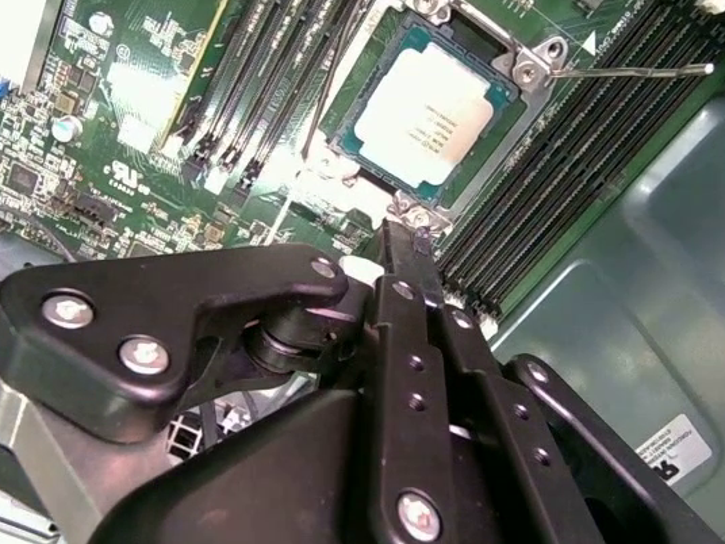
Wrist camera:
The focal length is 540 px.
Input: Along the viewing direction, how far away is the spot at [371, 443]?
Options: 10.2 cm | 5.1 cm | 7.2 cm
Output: 7.2 cm
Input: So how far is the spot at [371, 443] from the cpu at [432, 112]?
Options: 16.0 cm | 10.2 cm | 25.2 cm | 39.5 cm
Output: 16.0 cm
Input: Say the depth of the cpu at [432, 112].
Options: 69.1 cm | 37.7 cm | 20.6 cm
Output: 20.6 cm
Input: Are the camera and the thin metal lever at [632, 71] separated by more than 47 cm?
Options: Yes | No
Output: No
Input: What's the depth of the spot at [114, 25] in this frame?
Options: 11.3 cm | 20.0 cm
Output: 20.0 cm
